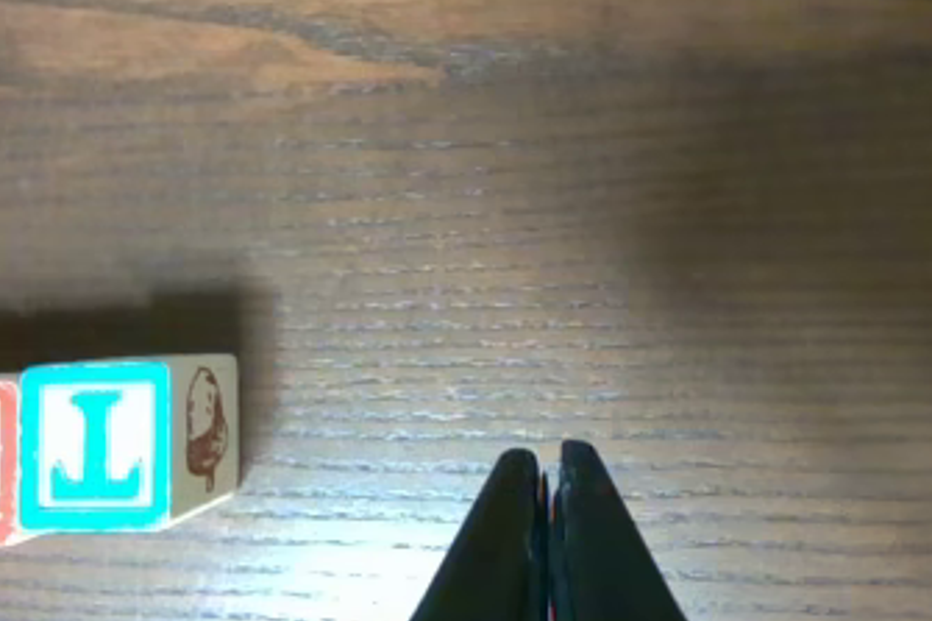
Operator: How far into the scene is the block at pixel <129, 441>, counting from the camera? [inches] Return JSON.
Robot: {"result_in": 6.4}
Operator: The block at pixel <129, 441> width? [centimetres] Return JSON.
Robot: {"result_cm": 3.9}
